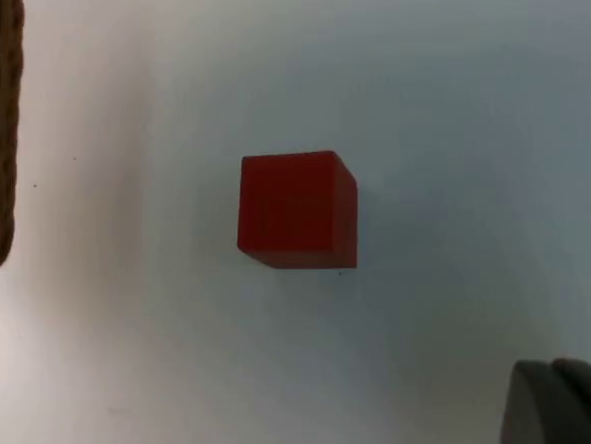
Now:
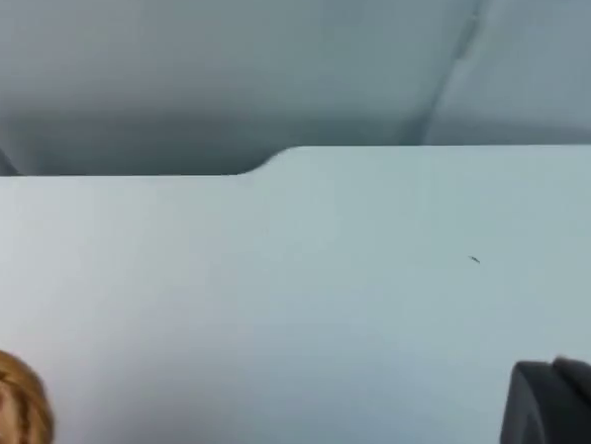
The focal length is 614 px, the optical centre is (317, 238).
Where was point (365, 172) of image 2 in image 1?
out of view
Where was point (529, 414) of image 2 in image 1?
on the gripper
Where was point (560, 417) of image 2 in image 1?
on the gripper
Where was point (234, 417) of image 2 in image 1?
[334, 24]
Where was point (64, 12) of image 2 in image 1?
out of view
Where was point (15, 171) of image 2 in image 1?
out of view
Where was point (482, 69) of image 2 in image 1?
out of view
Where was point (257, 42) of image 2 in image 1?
out of view
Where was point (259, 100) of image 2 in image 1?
out of view
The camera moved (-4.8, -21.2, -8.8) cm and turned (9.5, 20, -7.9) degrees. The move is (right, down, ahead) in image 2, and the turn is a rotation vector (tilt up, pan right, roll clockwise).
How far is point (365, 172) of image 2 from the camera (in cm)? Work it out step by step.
Same point in image 1: out of view, so can't triangulate
Depth by eye ≈ 56.9 cm
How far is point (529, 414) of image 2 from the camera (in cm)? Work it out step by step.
Same point in image 1: it moves with the camera, so can't triangulate
Depth by eye ≈ 10.5 cm
